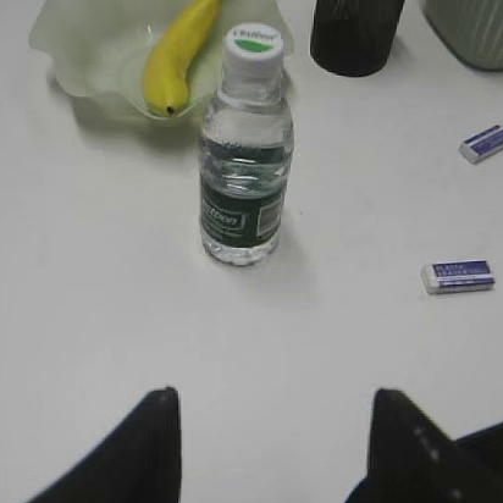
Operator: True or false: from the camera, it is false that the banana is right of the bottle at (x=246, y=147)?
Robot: true
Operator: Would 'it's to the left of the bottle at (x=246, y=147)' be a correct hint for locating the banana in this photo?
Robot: yes
